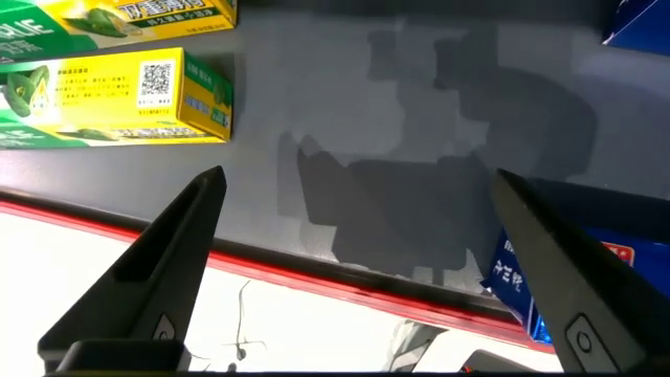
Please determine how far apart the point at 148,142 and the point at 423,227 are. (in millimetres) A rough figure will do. ~162 mm.
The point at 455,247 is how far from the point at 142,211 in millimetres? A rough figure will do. ~178 mm.
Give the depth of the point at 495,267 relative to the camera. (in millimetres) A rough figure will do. ~157 mm.
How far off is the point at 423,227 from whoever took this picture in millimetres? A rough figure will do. ~171 mm.
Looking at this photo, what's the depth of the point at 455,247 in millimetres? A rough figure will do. ~167 mm.
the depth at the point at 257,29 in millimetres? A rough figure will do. ~192 mm.
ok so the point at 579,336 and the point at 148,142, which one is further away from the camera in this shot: The point at 148,142.
